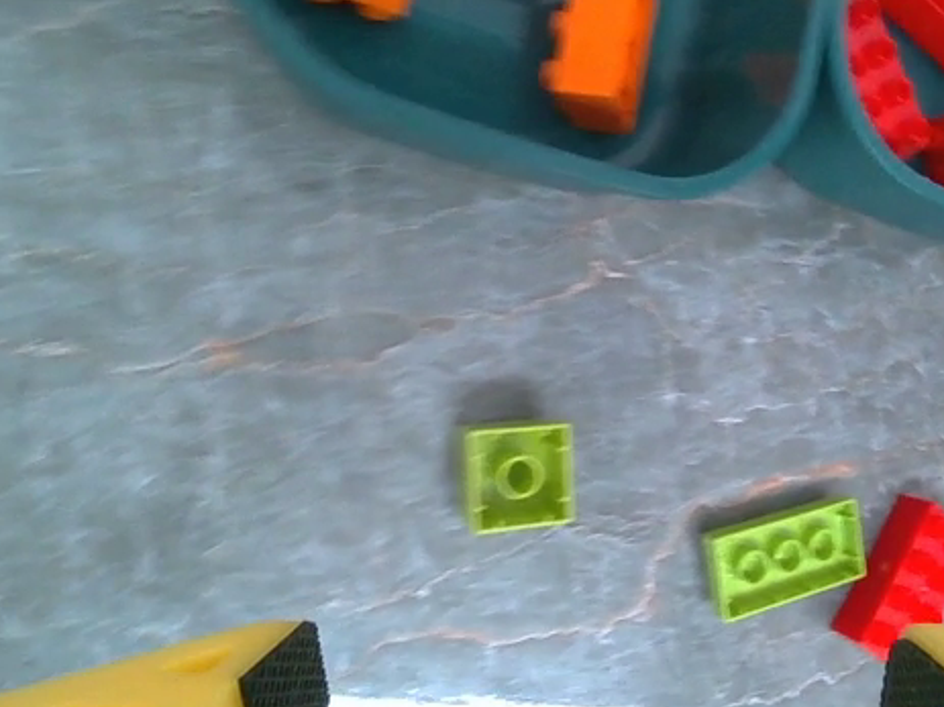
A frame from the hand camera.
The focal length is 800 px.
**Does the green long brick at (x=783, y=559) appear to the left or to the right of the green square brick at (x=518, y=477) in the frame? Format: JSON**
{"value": "right"}

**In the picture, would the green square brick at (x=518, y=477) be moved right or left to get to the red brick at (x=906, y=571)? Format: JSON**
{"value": "right"}

